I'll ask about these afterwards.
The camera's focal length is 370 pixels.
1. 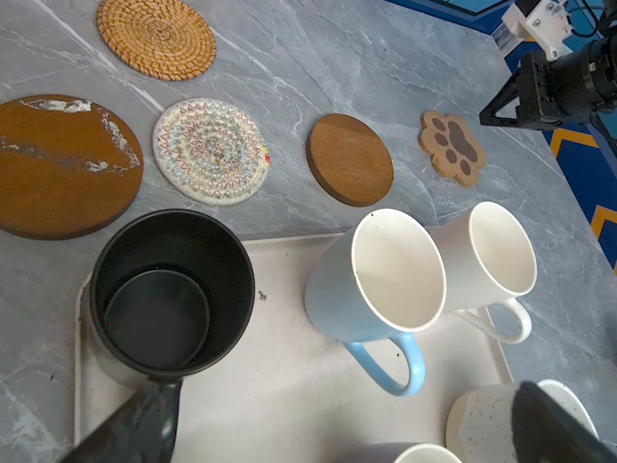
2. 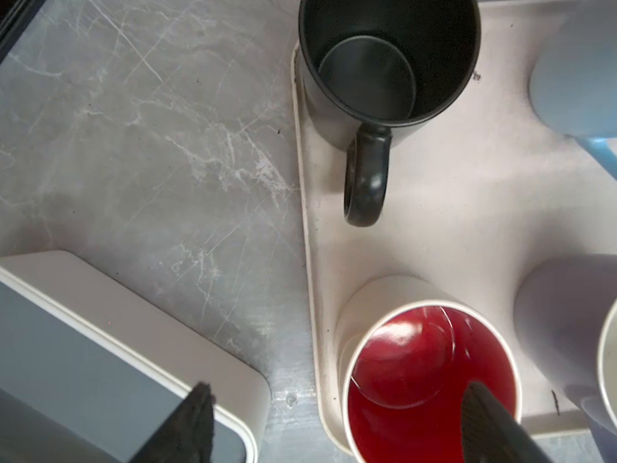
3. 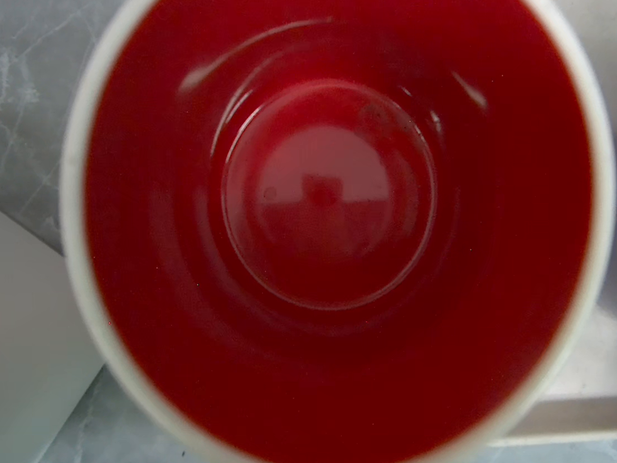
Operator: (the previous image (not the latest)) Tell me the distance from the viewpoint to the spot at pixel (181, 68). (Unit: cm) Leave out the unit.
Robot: 25.4
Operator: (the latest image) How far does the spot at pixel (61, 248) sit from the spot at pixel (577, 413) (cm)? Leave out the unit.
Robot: 19.7
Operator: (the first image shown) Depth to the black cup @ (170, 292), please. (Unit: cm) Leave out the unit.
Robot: 29.2
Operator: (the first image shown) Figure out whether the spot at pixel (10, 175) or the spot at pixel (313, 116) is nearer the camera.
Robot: spot at pixel (10, 175)
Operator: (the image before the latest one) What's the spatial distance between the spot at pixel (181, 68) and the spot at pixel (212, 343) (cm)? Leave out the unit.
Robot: 17.4
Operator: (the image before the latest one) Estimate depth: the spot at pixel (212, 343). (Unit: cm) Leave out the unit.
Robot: 26.2
